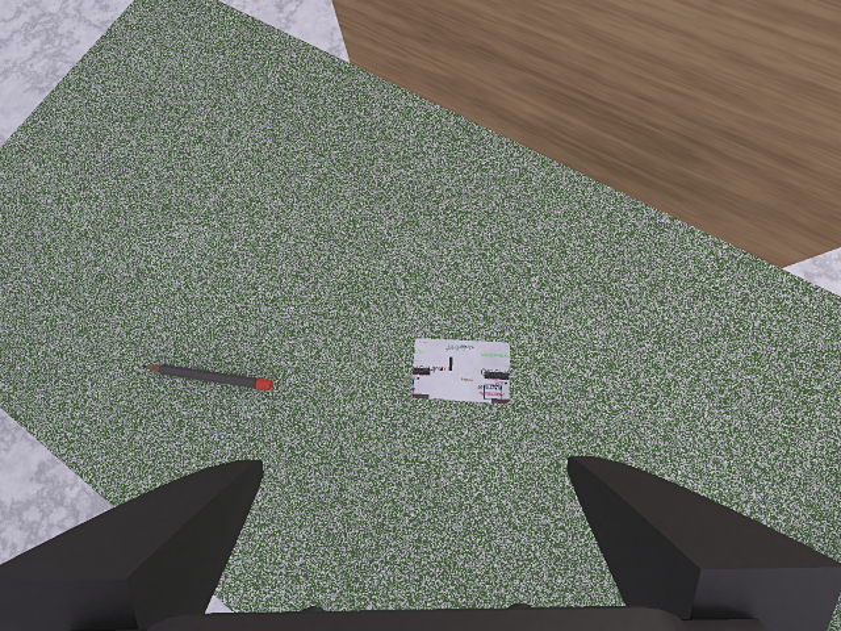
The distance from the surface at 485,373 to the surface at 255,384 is 0.208 m.
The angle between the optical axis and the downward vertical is 13°.
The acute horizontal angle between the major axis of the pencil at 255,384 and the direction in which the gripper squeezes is 8°.
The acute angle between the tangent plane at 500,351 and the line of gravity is 90°.
